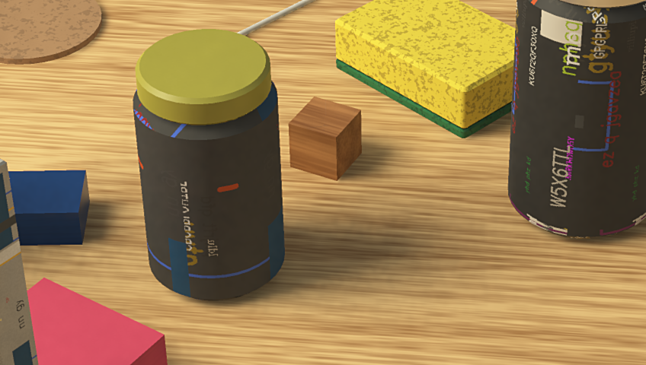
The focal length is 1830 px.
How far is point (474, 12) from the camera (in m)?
1.049
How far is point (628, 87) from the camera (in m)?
0.874
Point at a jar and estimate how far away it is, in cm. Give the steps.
Pixel: (209, 163)
Edges: (198, 30), (225, 300)
Size in pixels = √((225 - 198)² + (300 - 30)²) = 271 px
Actual size ≈ 13.2 cm
Distance = focal length × actual size / size in pixels = 1830 × 13.2 / 271 = 89.1 cm
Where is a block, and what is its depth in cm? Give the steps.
Pixel: (325, 138)
Edges: (315, 173), (335, 103)
Size in pixels = √((335 - 315)² + (173 - 103)²) = 73 px
Actual size ≈ 4.0 cm
Distance = focal length × actual size / size in pixels = 1830 × 4.0 / 73 = 100.3 cm
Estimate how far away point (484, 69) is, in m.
1.001
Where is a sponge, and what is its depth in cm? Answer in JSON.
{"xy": [432, 59], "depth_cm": 101.0}
